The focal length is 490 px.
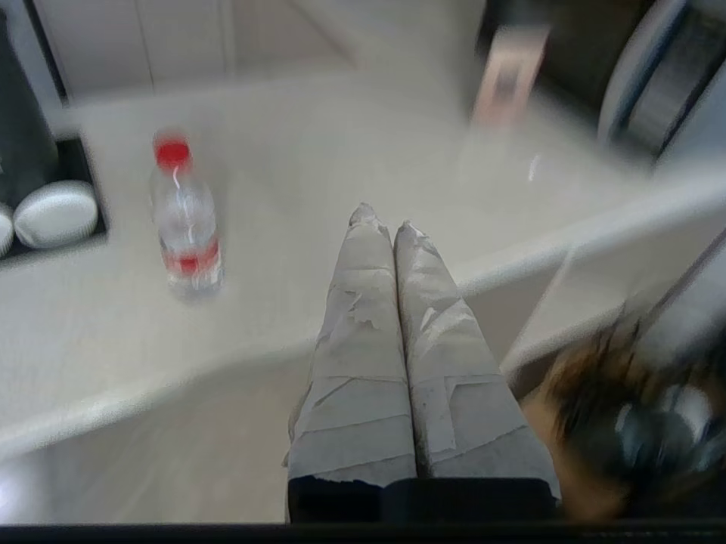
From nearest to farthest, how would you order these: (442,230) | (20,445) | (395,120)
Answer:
1. (20,445)
2. (442,230)
3. (395,120)

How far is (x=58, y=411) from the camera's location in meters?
0.469

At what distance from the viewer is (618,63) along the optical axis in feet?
2.850

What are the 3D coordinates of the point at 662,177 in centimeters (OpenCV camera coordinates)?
(54.0, -17.2, 89.3)

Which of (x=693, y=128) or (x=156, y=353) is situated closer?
(x=156, y=353)

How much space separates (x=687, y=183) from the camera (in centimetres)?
89.0

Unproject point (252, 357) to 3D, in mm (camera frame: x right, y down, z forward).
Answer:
(-124, 96, 538)

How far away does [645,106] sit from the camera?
0.869 meters

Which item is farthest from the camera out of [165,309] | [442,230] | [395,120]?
[395,120]

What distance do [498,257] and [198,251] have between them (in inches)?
16.23

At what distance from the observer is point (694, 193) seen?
875 mm

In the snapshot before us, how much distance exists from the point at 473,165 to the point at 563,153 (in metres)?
0.195

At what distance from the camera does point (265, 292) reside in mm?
597

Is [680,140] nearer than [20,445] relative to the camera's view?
No

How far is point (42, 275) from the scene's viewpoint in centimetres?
57.0

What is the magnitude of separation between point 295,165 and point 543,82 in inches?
23.27

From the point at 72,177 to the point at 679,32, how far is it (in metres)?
0.965

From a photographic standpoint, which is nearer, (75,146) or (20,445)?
(20,445)

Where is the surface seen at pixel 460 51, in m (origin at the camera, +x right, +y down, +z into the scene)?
(0.224, -0.510, 1.131)

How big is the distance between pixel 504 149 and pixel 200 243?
0.599 meters

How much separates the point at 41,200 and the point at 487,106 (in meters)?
0.739

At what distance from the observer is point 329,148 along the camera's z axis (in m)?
0.807

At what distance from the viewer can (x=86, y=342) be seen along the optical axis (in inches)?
20.50
